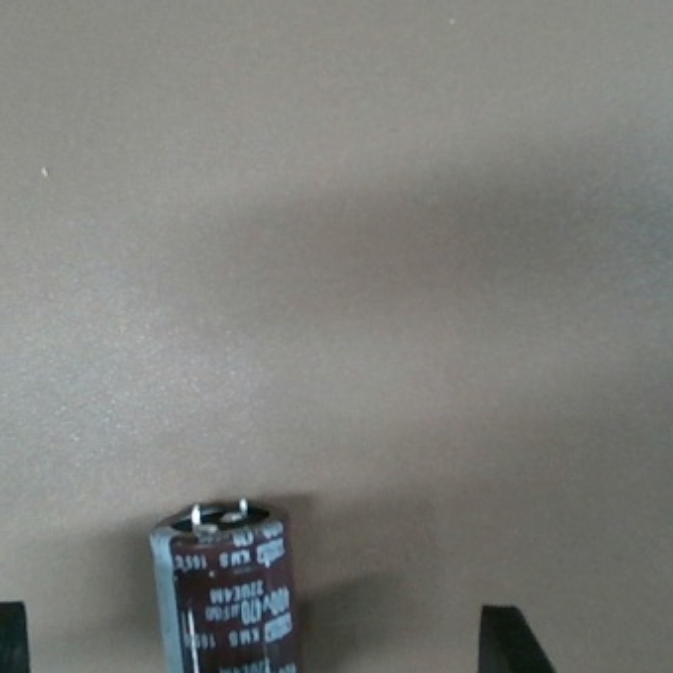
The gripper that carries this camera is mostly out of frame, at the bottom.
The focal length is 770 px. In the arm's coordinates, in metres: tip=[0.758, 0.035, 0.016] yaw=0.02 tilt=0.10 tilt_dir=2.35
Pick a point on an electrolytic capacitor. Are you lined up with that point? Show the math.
Electrolytic capacitor: pixel (222, 555)
Going straight down, the gripper lands at: (253, 646)
Offset right in the picture ≈ -0.005 m
Offset up in the picture ≈ 0.023 m
Picture right, in the arm's axes = (cos(yaw), sin(yaw)) = (cos(0.02), sin(0.02)) = (1.000, 0.020)
Picture up, in the arm's axes = (-sin(yaw), cos(yaw)) = (-0.020, 1.000)
Move = offset right · picture right + offset up · picture up = -0.005 · (1.000, 0.020) + 0.023 · (-0.020, 1.000) = (-0.005, 0.023) m
Target = tip + move = (0.758, 0.035) + (-0.005, 0.023) = (0.753, 0.058) m
Length of the move = √((-0.005)² + 0.023²) = 0.024 m
Lined up (within 0.02 m)? 0.024 ≥ 0.02, so no
